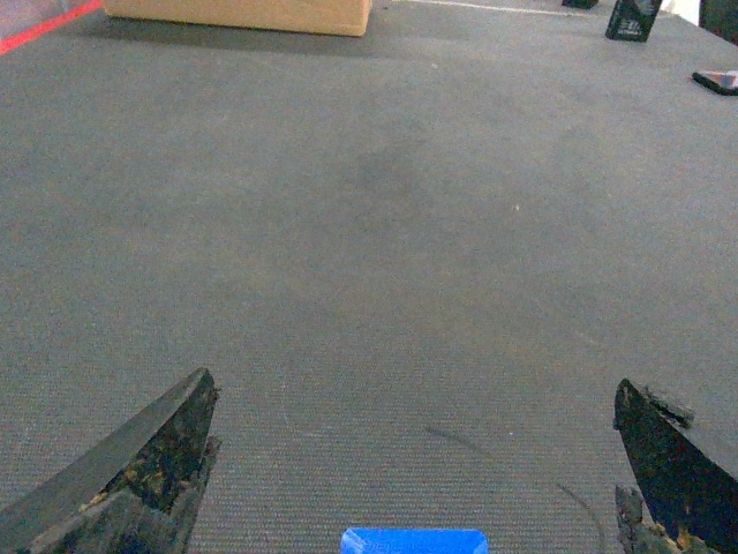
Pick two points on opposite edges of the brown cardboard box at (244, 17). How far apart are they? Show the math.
Actual size ≈ 40.4 cm
Opposite edges: (133, 17), (367, 17)
Size in pixels = 367 − 133 = 234 px
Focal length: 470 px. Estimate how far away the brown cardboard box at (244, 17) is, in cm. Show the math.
Depth = focal length × actual size / size in pixels = 470 × 40.4 / 234 = 81.1 cm
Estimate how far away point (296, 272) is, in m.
0.341
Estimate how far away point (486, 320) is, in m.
0.318
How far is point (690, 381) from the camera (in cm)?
29.1
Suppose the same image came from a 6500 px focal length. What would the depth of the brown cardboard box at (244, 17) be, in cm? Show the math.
Depth = focal length × actual size / size in pixels = 6500 × 40.4 / 234 = 1122.2 cm
